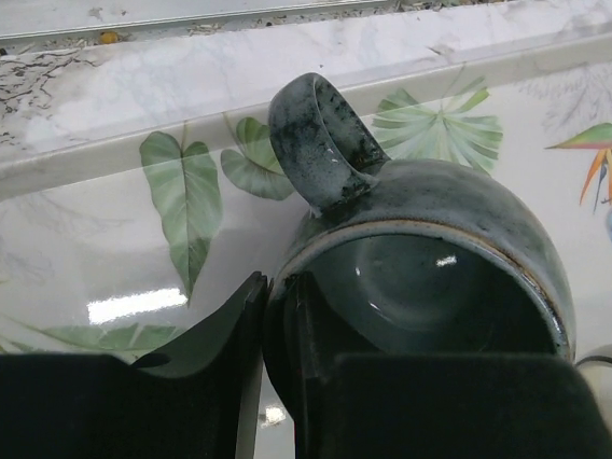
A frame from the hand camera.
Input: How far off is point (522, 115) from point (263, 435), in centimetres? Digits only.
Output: 20.6
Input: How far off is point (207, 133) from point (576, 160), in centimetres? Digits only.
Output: 19.5
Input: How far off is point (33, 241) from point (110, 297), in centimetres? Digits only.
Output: 4.0
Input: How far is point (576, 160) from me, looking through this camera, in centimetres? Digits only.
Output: 22.8
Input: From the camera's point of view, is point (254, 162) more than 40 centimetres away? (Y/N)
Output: N
